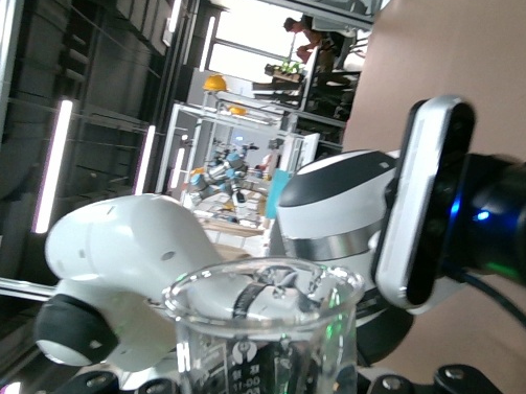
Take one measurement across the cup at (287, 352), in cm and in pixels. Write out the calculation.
True size ≈ 4.8 cm
Endpoints: (177, 352), (356, 352)
Size in the image = 356 − 177 = 179 px
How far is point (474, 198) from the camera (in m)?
0.17
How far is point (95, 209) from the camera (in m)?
0.44
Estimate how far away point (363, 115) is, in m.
1.26
